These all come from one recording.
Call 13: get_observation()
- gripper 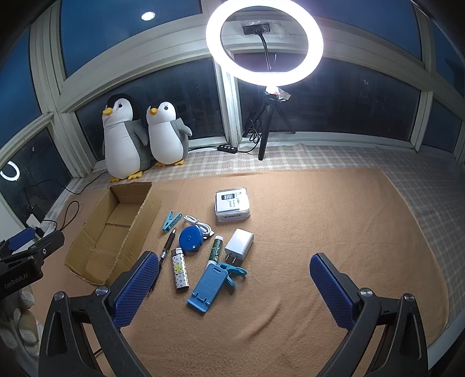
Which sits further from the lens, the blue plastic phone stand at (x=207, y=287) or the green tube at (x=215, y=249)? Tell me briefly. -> The green tube is more distant.
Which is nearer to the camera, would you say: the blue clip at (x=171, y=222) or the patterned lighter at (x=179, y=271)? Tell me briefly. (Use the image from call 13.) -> The patterned lighter is in front.
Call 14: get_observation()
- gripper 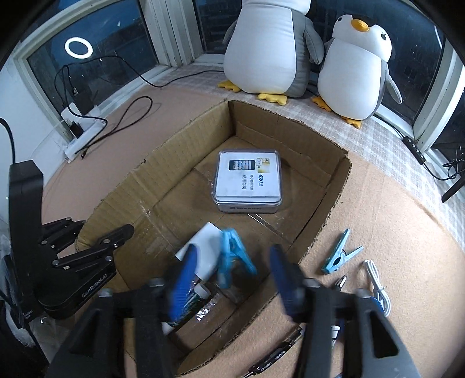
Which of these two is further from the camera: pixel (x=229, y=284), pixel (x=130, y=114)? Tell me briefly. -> Probably pixel (x=130, y=114).
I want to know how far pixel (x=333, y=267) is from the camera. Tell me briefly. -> The camera is 150 mm from pixel (x=333, y=267).
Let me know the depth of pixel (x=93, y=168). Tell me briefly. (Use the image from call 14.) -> The camera is 273 mm from pixel (x=93, y=168).
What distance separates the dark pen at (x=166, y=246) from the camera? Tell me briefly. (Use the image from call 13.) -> 328 mm.
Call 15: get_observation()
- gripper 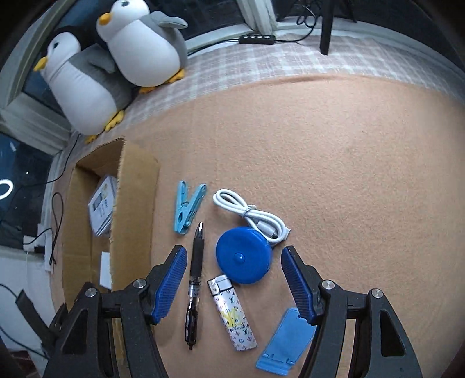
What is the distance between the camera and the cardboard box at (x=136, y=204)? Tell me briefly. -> Close to 167 mm.
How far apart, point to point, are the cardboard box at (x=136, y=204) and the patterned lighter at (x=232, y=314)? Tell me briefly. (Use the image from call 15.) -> Just about 144 mm.
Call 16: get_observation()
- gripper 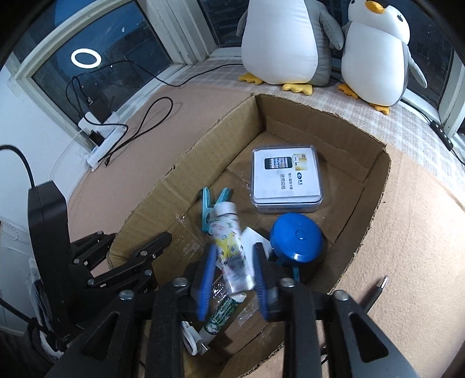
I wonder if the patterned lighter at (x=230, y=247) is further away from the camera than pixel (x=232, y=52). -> no
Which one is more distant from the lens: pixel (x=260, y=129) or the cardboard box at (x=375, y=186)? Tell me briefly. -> Looks like pixel (x=260, y=129).
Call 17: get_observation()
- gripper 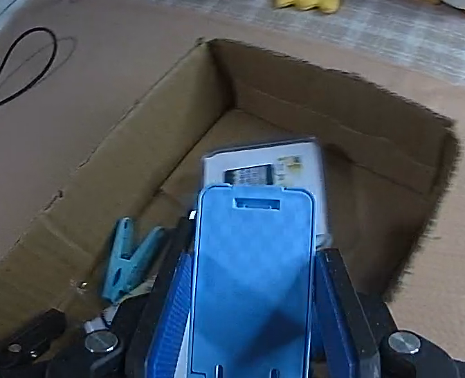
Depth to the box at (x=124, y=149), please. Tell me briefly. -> Roughly 247 mm from the viewpoint.
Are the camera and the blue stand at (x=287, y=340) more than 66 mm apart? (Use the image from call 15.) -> yes
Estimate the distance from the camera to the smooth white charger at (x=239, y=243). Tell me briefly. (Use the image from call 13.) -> Close to 302 mm.
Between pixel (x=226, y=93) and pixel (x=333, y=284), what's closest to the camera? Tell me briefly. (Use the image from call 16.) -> Looks like pixel (x=333, y=284).
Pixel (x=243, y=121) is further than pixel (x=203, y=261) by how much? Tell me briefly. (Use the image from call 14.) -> 73 mm.
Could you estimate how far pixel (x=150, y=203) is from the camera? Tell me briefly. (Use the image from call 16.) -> I'd estimate 173 mm.
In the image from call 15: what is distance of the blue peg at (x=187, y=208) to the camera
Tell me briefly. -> Somewhere near 176 mm.
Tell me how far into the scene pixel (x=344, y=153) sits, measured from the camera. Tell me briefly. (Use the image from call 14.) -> Approximately 146 mm.
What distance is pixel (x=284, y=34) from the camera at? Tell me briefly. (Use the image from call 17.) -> Maybe 334 mm.
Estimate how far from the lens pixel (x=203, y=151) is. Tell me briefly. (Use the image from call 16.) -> It's about 188 mm away.
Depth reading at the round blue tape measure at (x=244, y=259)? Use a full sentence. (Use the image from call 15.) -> The camera is 141 mm from the round blue tape measure at (x=244, y=259).
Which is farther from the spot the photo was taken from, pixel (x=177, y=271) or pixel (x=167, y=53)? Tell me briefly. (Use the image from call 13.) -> Pixel (x=167, y=53) is more distant.
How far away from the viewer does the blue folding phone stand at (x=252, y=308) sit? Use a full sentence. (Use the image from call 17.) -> The camera is 113 mm from the blue folding phone stand at (x=252, y=308).
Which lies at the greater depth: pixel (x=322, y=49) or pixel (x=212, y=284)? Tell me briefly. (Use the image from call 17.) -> The farther one is pixel (x=322, y=49).
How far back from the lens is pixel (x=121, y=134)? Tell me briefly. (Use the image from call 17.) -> Depth: 241 mm.
